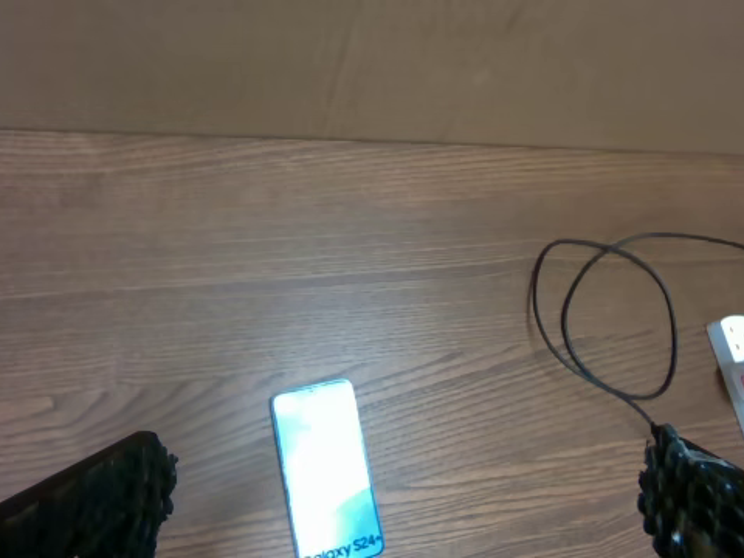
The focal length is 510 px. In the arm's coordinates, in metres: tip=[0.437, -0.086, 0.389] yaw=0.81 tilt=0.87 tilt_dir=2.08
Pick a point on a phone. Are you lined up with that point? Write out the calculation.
Phone: pixel (337, 527)
Where the gripper would land if lowered vertically: (263, 465)
Gap right in the picture: about 0.067 m
Gap up in the picture: about -0.051 m
Picture right, in the arm's axes = (cos(yaw), sin(yaw)) = (cos(0.81), sin(0.81)) = (0.689, 0.724)
Picture up, in the arm's axes = (-sin(yaw), cos(yaw)) = (-0.724, 0.689)
Move = gap right * picture right + gap up * picture up = 0.067 * (0.689, 0.724) + (-0.051) * (-0.724, 0.689) = (0.083, 0.013) m
Target = tip + move = (0.437, -0.086) + (0.083, 0.013) = (0.520, -0.073) m
Length of the move = sqrt(0.083^2 + 0.013^2) = 0.084 m
Lined up (within 0.02 m)? 0.084 >= 0.02, so no
